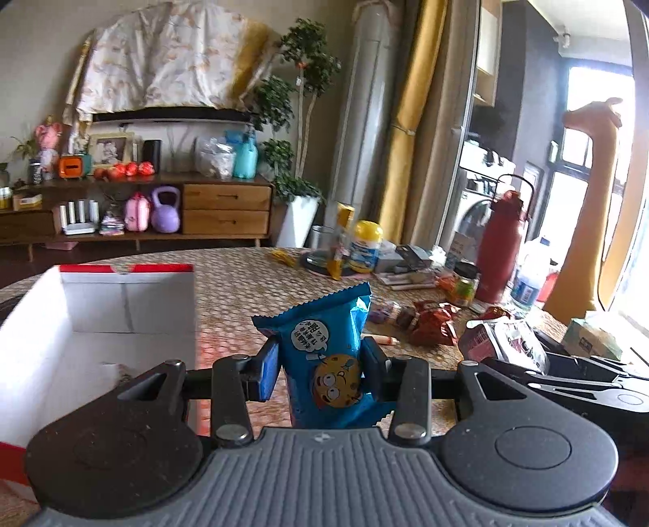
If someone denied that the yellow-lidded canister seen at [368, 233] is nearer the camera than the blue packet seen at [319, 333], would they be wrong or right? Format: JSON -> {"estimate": "right"}
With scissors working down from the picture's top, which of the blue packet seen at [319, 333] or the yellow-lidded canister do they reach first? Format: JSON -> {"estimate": "the yellow-lidded canister"}
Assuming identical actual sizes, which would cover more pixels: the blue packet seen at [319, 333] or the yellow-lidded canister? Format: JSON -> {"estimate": "the blue packet"}
